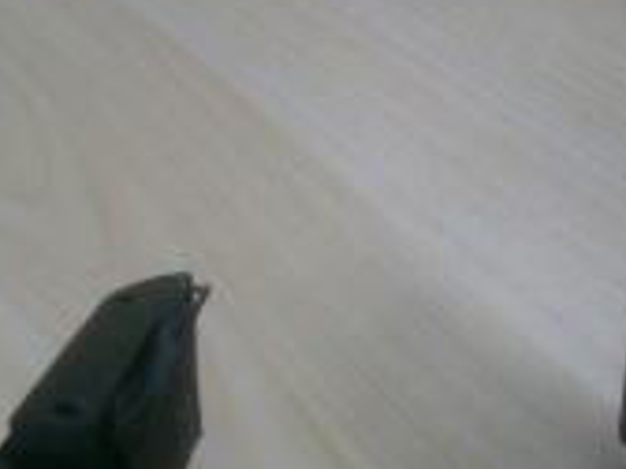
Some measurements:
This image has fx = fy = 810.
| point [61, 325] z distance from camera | 16.9 centimeters. |
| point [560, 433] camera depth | 12.6 centimeters. |
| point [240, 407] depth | 14.7 centimeters. |
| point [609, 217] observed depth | 14.1 centimeters. |
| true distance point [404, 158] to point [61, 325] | 7.9 centimeters. |
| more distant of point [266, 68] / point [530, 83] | Point [266, 68]. |
